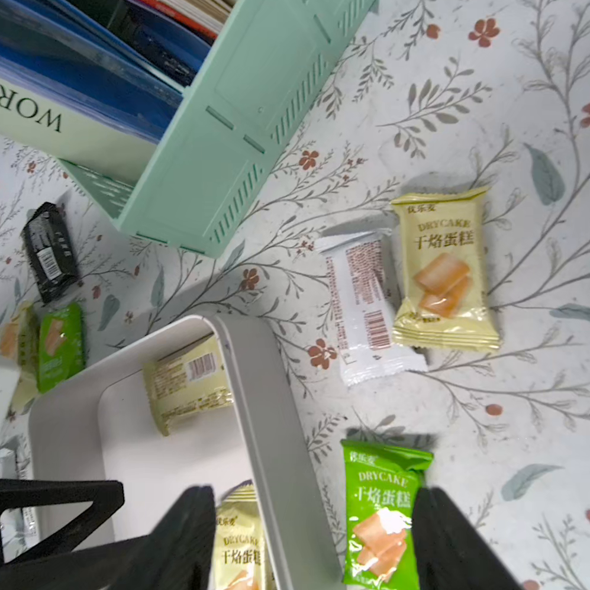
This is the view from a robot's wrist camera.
Report fingertip-to-green cookie near x=380, y=524 range. Report lengths in meters. Just the number.
Answer:
0.15
Do I correct left or right to get aligned with the white cookie near x=366, y=309?
Answer:
right
whats the distance gripper tips -> the yellow cookie near x=443, y=271
Report lengths in meters. Just the number.
Answer:
0.15
